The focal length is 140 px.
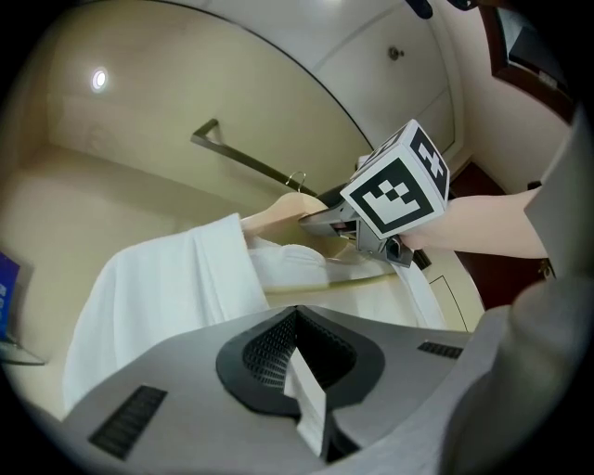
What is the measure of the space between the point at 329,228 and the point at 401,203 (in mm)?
97

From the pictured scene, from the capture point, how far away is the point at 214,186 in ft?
1.678

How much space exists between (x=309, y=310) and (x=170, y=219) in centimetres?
50.8

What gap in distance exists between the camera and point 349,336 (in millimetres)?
61

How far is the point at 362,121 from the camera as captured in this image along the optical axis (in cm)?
49.6

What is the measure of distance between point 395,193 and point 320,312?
9.4 centimetres

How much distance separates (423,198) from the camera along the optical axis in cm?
6.4

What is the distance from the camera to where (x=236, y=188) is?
55.2 cm

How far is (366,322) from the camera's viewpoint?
72mm

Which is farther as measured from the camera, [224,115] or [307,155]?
[307,155]

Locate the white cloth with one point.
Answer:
(186,283)

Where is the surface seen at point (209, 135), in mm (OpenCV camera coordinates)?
(-287, -329, 363)

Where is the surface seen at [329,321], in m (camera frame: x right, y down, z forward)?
(0.021, 0.054, 0.078)

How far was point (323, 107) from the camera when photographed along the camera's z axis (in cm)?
38.4

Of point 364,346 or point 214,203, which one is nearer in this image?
point 364,346

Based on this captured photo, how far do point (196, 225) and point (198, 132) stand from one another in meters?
0.291

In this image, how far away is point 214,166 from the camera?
450 mm
